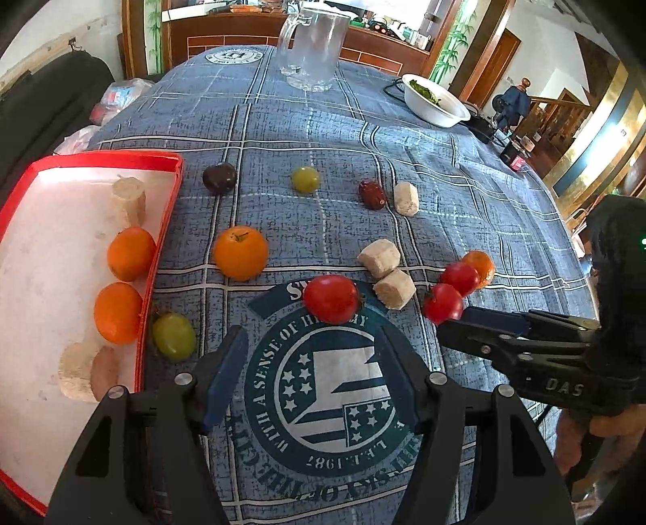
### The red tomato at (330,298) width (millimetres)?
Around 34 millimetres

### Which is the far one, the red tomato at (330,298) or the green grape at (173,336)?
The red tomato

